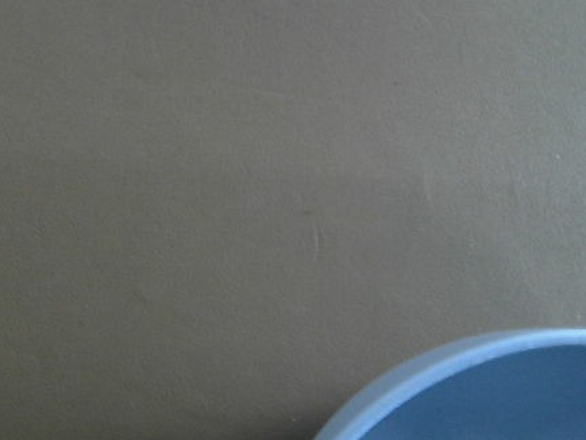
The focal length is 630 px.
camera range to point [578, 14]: 18.7 cm
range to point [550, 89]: 18.6 cm
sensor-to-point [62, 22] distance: 17.1 cm
